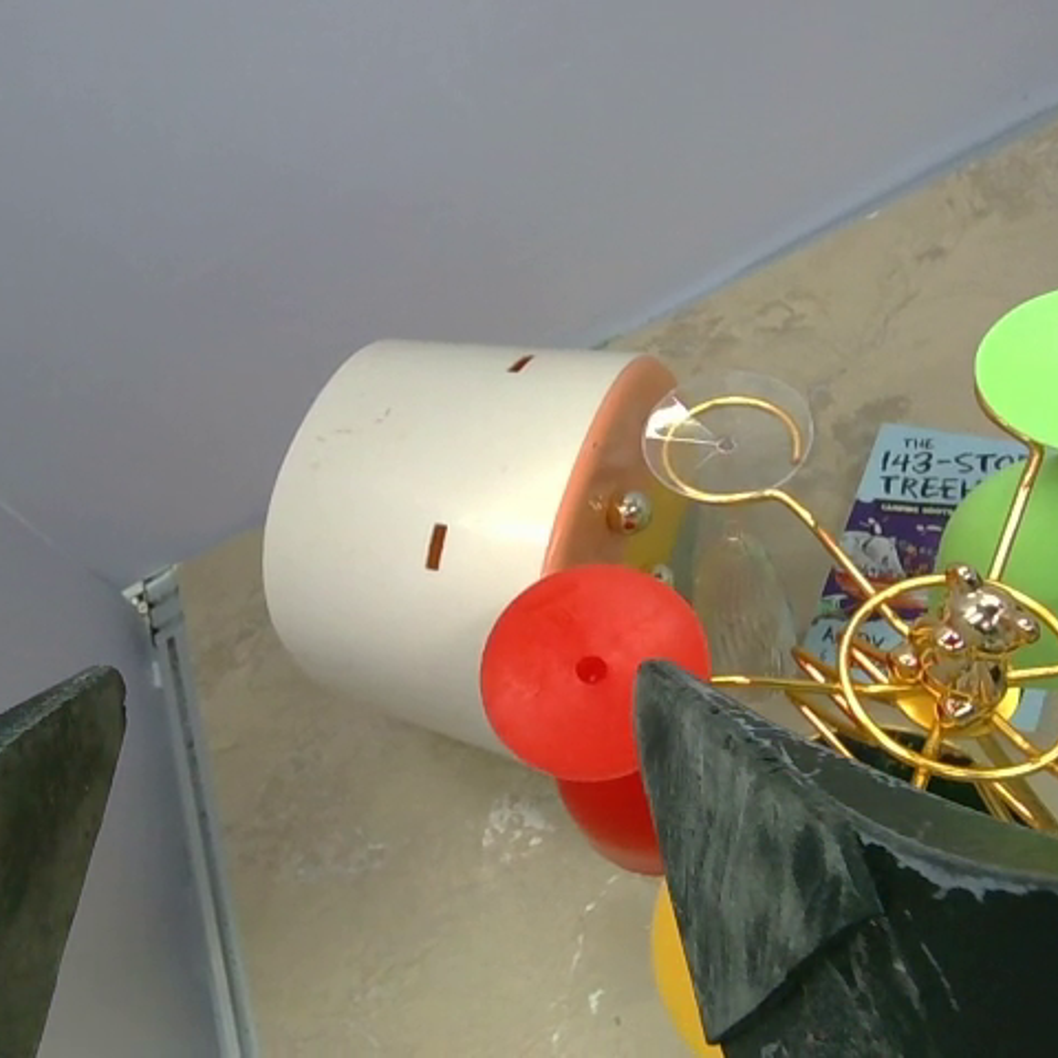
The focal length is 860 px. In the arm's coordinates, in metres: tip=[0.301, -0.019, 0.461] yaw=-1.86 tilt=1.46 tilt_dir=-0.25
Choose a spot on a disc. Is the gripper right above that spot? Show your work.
Disc: pixel (567, 649)
Where the gripper would land: (667, 1004)
Error right in the picture ≈ 0.014 m (as if seen from straight overhead; perspective puts the point's pixel left of the landing spot)
Error up in the picture ≈ 0.072 m
Picture right, in the arm's axes = (cos(yaw), sin(yaw)) = (cos(-1.86), sin(-1.86)) = (-0.285, -0.958)
Picture up, in the arm's axes = (-sin(yaw), cos(yaw)) = (0.958, -0.285)
Move = error right · picture right + error up · picture up = 0.014 · (-0.285, -0.958) + 0.072 · (0.958, -0.285) = (0.065, -0.034) m
Target = tip + move = (0.301, -0.019) + (0.065, -0.034) = (0.366, -0.053) m
Distance to move = √(0.065² + (-0.034)²) = 0.073 m
Lined up (within 0.02 m)? 0.073 ≥ 0.02, so no
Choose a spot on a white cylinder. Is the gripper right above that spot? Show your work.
White cylinder: pixel (452, 472)
Where the gripper would land: (667, 1004)
Error right in the picture ≈ -0.038 m
Error up in the picture ≈ 0.202 m
Picture right, in the arm's axes = (cos(yaw), sin(yaw)) = (cos(-1.86), sin(-1.86)) = (-0.285, -0.958)
Picture up, in the arm's axes = (-sin(yaw), cos(yaw)) = (0.958, -0.285)
Move = error right · picture right + error up · picture up = -0.038 · (-0.285, -0.958) + 0.202 · (0.958, -0.285) = (0.204, -0.021) m
Target = tip + move = (0.301, -0.019) + (0.204, -0.021) = (0.505, -0.040) m
Distance to move = √(0.204² + (-0.021)²) = 0.205 m
Lined up (within 0.02 m)? 0.205 ≥ 0.02, so no
